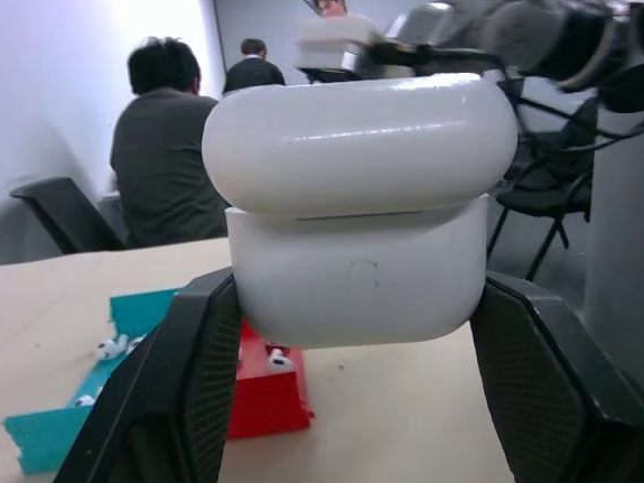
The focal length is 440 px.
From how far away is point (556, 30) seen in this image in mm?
291

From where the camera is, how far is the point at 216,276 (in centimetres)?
9.4

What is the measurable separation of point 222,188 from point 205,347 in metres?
0.028

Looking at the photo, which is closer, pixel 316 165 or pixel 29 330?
pixel 316 165

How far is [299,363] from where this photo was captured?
29.6 centimetres

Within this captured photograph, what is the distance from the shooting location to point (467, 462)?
8.05 inches

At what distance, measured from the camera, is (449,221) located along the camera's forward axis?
0.266 feet

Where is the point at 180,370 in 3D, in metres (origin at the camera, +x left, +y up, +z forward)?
(0.021, -0.019, 0.063)

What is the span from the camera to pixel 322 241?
8.1 centimetres

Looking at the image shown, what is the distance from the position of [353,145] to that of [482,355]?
5.2cm

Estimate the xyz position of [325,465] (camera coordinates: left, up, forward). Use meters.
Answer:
(-0.001, -0.113, 0.216)

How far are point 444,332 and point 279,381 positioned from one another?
14.9 cm

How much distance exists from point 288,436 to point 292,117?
8.19 inches

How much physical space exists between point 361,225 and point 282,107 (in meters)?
0.025

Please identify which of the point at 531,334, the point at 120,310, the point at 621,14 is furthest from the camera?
the point at 120,310

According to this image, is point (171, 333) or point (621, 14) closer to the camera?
point (171, 333)

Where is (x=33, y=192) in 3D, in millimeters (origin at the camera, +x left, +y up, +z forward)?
(591, 101, 890)

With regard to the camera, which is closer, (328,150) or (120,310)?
(328,150)

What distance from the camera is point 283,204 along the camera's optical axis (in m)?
0.076

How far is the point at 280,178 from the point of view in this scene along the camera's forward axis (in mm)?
73

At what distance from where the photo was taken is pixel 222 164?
0.249 ft

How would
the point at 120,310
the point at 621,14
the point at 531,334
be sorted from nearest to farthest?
the point at 531,334 < the point at 621,14 < the point at 120,310
